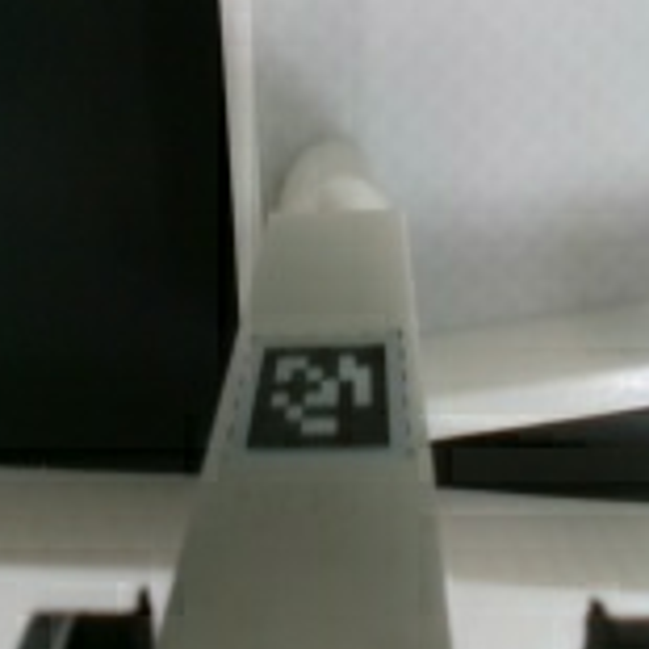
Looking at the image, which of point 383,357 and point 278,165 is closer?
point 383,357

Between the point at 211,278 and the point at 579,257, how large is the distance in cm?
10.7

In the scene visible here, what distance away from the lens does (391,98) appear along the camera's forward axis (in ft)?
0.591

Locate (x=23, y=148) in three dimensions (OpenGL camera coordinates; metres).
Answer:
(-0.081, 0.026, -0.177)

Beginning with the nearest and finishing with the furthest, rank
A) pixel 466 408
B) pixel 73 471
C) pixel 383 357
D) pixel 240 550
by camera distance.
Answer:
pixel 240 550
pixel 383 357
pixel 466 408
pixel 73 471

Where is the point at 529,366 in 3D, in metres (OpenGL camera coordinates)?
(0.057, -0.007, -0.185)

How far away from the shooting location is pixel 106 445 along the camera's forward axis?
0.644 feet

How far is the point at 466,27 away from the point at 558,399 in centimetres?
6.2

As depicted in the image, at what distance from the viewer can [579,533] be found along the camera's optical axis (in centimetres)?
20.1

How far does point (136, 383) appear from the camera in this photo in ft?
0.634

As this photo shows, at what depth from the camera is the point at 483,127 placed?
0.604ft

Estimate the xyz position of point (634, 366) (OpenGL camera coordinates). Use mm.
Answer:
(88, -7, -189)

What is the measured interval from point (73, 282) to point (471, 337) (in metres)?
0.114

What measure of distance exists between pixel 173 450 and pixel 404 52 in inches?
3.68

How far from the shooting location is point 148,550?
0.177m

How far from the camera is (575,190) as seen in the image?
0.624ft

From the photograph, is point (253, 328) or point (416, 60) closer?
point (253, 328)

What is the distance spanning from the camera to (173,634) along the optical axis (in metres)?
0.069

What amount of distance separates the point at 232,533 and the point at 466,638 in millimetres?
123

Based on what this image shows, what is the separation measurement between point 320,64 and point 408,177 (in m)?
0.031

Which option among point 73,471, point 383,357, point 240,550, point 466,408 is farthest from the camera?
point 73,471

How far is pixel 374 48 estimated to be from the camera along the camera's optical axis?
17.7 centimetres
